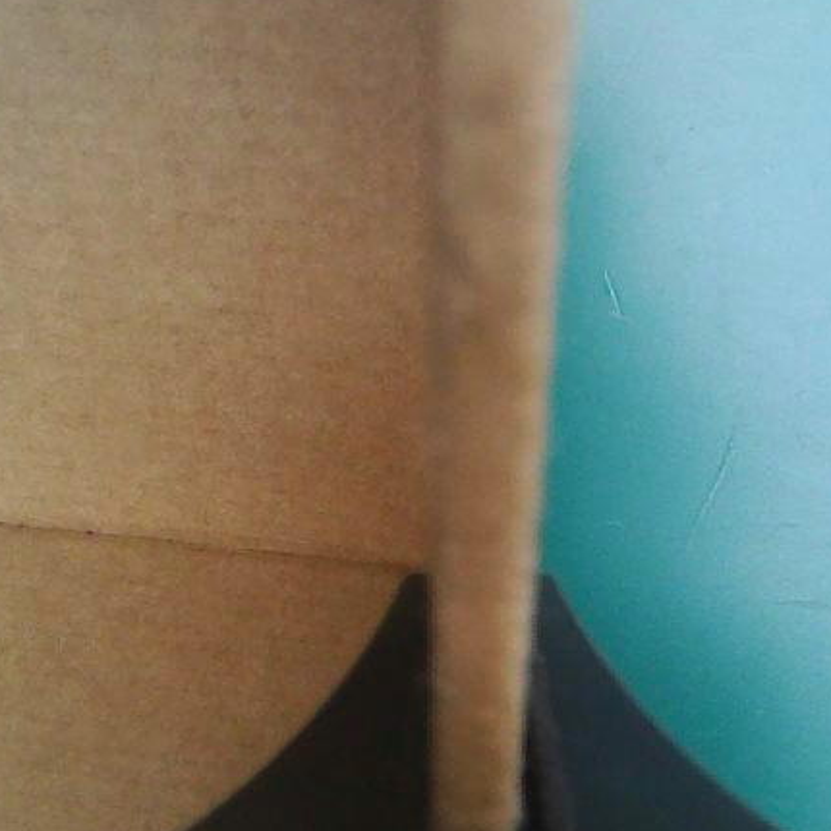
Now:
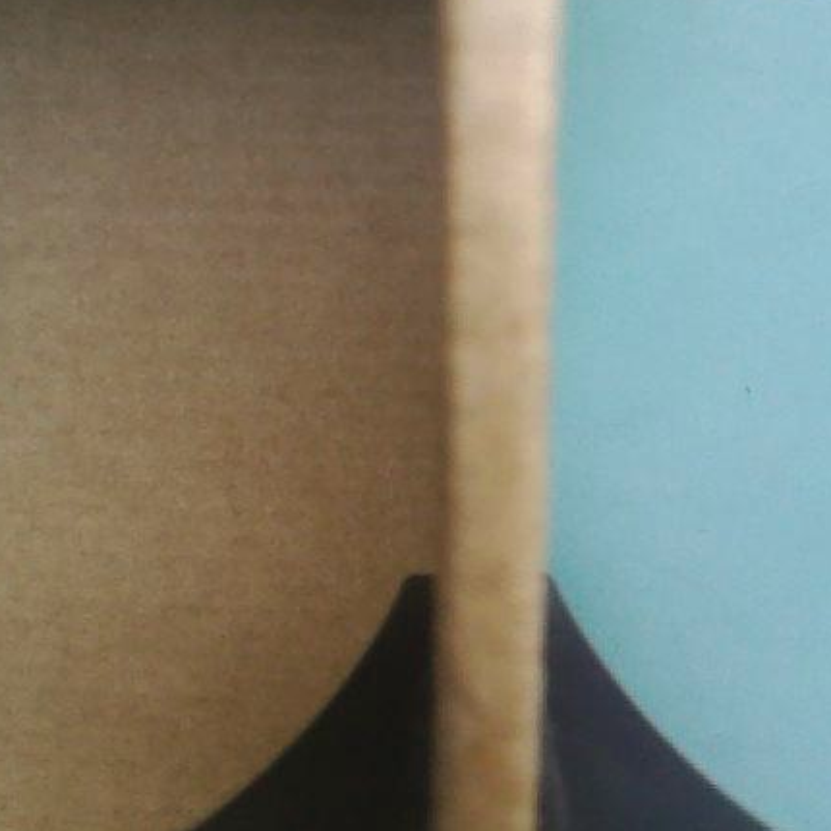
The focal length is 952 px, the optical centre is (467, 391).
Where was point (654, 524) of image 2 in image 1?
[756, 0]
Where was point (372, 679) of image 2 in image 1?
on the gripper
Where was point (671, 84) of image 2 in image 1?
out of view
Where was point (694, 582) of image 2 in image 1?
[828, 84]
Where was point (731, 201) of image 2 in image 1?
out of view
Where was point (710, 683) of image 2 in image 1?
out of view
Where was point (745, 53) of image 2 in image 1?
out of view
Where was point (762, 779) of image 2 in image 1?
out of view
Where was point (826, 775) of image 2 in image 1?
out of view
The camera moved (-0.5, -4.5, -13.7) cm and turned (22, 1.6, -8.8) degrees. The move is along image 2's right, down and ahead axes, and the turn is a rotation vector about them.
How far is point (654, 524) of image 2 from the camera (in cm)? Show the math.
In image 1: (756, 0)
Lens distortion: small
With the camera's turn undone = (756, 0) rotated by (-22, -1.6, 8.8) degrees = (734, 428)
Disparity in y = 428 - 524 = -96 px
Pixels from centre = 428 - 391 = 37 px
Depth = (focal length * move down - pixels from centre * move ahead) / disparity = (952 * (-4.5) - 37 * (-13.7)) / (-96) = (-4284 - (-506.9)) / (-96) = -3777.1 / (-96) = 39.3 cm
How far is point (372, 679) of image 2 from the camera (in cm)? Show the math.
In image 1: it moves with the camera, so can't triangulate
Depth ~ 9.2 cm
